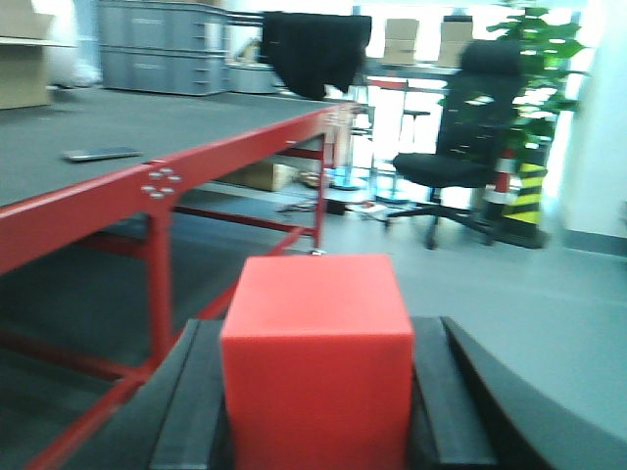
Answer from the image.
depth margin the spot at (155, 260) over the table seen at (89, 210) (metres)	0.24
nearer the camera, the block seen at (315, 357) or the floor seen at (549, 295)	block
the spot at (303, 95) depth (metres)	2.74
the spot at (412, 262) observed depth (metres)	2.60
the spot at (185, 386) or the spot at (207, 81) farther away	spot at (207, 81)
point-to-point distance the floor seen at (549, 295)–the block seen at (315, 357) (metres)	2.51
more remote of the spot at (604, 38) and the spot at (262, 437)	spot at (604, 38)
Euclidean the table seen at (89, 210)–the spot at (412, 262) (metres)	1.91
